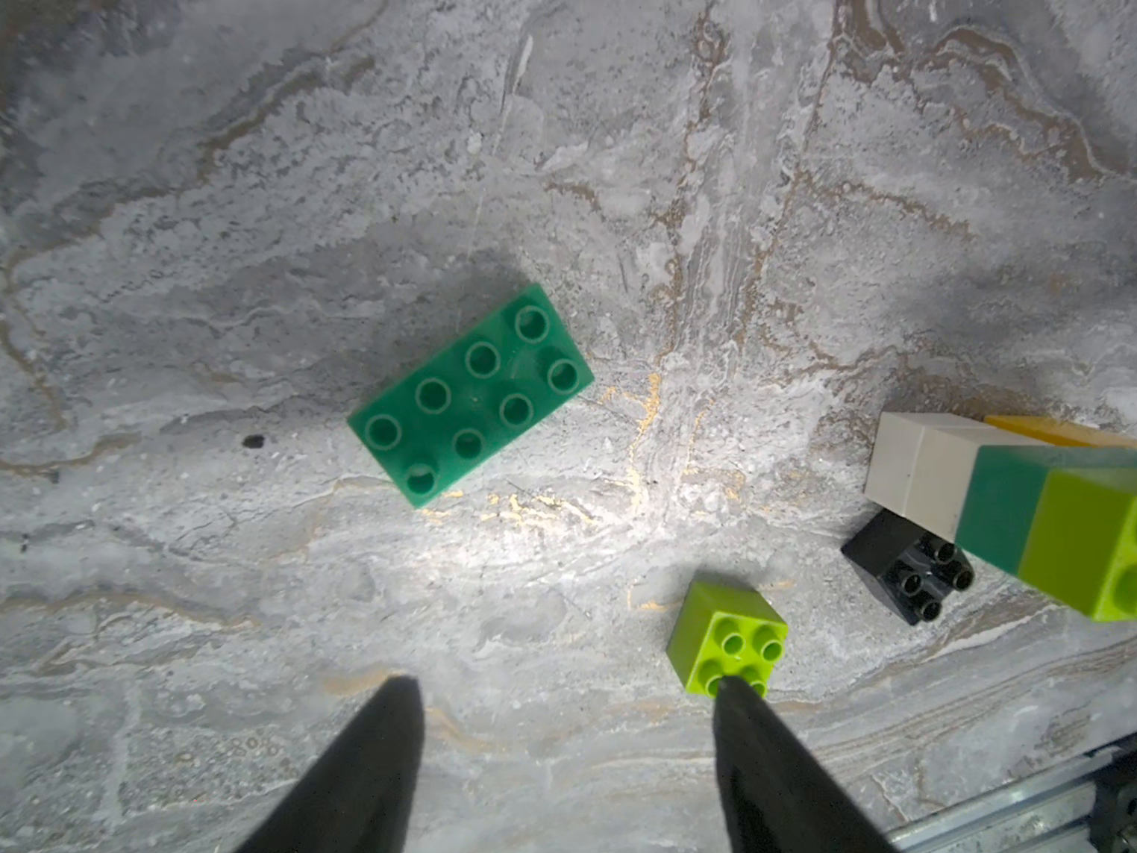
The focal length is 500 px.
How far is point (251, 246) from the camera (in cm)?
13.8
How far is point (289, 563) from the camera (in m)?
0.161
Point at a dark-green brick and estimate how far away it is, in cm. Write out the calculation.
Position in the image: (471, 396)
Opposite edges: (380, 466), (567, 331)
Span in the image = √((567 − 380)² + (466 − 331)²) = 231 px
True span ≈ 6.2 cm
Distance from the camera = focal length × true span / span in the image = 500 × 6.2 / 231 = 13.4 cm
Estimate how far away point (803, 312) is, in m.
0.173
